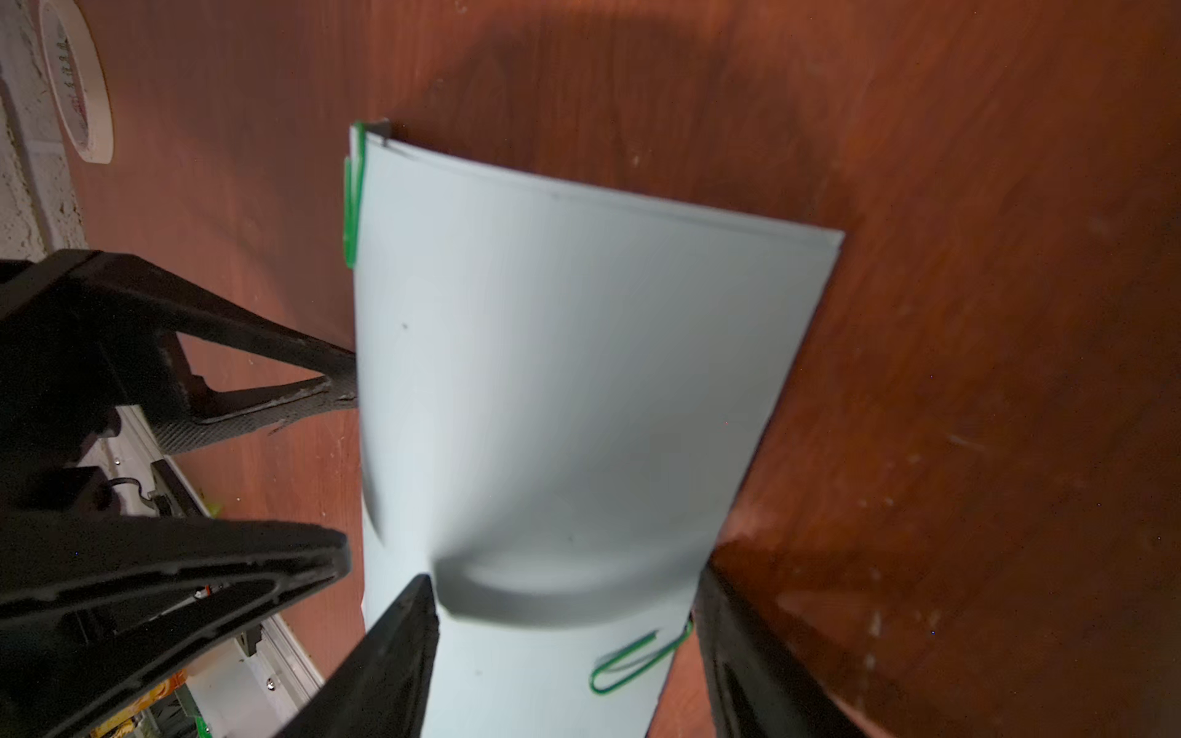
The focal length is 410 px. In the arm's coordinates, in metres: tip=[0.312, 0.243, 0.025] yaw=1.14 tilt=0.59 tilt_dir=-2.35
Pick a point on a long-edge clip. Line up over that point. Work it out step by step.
Long-edge clip: pixel (639, 662)
Going straight down, the gripper lands at: (586, 579)
Offset right in the image ≈ 0.012 m
Offset up in the image ≈ -0.024 m
Image right, in the arm's axes = (cos(yaw), sin(yaw)) = (cos(1.14), sin(1.14)) = (0.418, 0.909)
Image up, in the arm's axes = (-sin(yaw), cos(yaw)) = (-0.909, 0.418)
Move = offset right · image right + offset up · image up = 0.012 · (0.418, 0.909) + (-0.024) · (-0.909, 0.418) = (0.027, 0.001) m
New position = tip + move = (0.312, 0.243) + (0.027, 0.001) = (0.339, 0.244) m
Distance to move = √(0.027² + 0.001²) = 0.027 m
Lined up before moving (within 0.02 m)? 0.027 ≥ 0.02, so no
